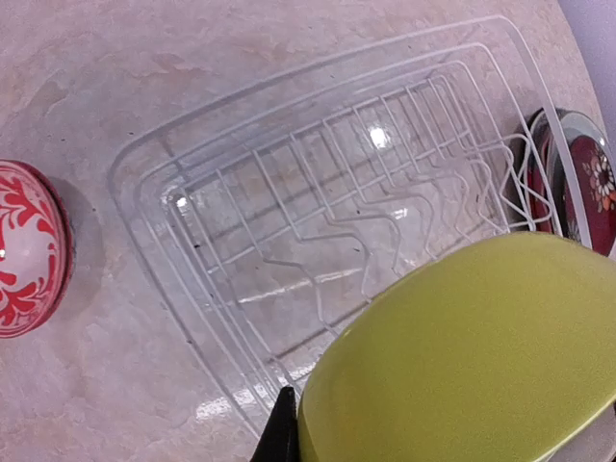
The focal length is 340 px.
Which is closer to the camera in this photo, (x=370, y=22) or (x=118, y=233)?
(x=118, y=233)

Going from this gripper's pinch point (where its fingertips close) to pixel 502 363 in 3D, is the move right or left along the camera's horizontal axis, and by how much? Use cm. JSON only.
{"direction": "right", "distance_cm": 3.5}

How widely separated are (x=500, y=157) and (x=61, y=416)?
0.52 meters

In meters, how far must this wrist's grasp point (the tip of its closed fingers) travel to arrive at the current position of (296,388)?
0.20

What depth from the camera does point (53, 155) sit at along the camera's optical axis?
0.714 feet

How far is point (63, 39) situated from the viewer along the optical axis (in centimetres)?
21.3

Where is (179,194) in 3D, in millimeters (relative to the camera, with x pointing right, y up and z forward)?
(-100, 28, 249)

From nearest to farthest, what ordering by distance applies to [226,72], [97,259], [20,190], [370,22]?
[20,190]
[97,259]
[226,72]
[370,22]

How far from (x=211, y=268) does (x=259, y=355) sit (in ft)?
0.27

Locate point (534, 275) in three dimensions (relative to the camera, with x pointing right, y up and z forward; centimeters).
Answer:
(5.0, -1.0, 6.4)

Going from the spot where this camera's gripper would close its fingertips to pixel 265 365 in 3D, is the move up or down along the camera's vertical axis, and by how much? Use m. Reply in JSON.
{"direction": "down", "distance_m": 0.061}

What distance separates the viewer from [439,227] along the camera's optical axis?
1.027 ft

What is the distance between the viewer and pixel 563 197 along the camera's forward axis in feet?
0.94

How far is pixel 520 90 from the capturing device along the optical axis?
0.35 m

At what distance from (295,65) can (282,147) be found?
7.7 centimetres

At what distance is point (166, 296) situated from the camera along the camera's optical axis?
24.7cm

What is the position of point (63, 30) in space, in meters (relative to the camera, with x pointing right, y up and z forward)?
(-0.222, 0.182, 0.212)

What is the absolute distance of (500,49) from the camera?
0.34m

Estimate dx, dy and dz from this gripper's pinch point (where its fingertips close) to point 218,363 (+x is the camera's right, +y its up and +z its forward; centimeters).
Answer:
(-7.5, -5.7, 16.4)

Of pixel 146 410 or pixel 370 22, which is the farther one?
pixel 370 22

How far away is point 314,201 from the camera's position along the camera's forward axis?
0.914 ft

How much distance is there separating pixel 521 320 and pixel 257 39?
29.0 cm

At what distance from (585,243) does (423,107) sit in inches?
8.01

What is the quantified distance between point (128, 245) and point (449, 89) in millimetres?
339

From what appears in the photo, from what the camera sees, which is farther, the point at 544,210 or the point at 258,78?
the point at 544,210

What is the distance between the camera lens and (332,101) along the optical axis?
28.2 cm

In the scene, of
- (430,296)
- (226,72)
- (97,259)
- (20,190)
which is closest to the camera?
(430,296)
